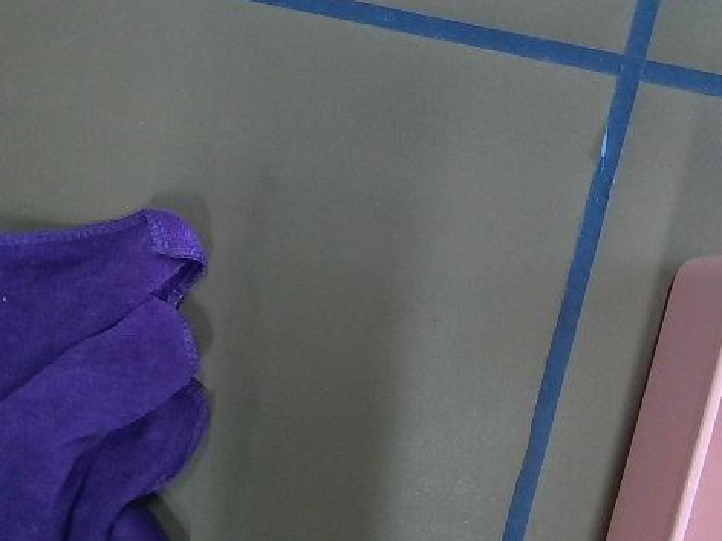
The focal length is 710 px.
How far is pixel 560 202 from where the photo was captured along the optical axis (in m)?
0.334

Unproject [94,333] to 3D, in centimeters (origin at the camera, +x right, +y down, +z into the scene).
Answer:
(-12.9, 3.1, 35.0)

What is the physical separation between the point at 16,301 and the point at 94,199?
0.211ft

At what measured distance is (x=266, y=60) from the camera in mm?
351

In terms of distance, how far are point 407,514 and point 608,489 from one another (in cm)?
9.9

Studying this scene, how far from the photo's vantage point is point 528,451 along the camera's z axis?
1.133 feet

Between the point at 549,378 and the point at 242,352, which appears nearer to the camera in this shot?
the point at 549,378

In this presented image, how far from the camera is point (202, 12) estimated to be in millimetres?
354

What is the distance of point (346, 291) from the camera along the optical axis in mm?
353

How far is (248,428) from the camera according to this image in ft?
1.203

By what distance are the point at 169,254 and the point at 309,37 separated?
12.5cm

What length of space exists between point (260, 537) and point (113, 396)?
105mm

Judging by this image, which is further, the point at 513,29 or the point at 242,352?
the point at 242,352

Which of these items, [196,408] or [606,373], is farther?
[196,408]

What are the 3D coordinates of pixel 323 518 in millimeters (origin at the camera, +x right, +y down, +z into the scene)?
(-19, 127, 363)

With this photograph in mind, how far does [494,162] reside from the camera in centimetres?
33.8

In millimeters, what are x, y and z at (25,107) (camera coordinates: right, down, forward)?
(-173, -84, 371)

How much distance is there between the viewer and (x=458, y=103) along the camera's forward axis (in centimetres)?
33.8

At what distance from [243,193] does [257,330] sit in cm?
7.0

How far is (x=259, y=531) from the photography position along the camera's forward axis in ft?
1.212

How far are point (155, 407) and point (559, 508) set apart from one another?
0.665ft
